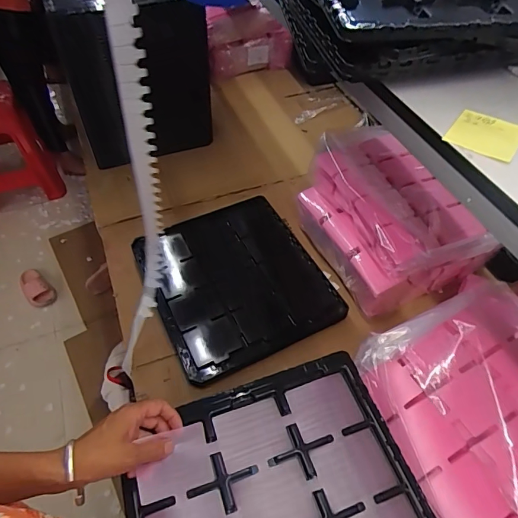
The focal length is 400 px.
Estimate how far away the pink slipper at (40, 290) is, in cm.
172.4
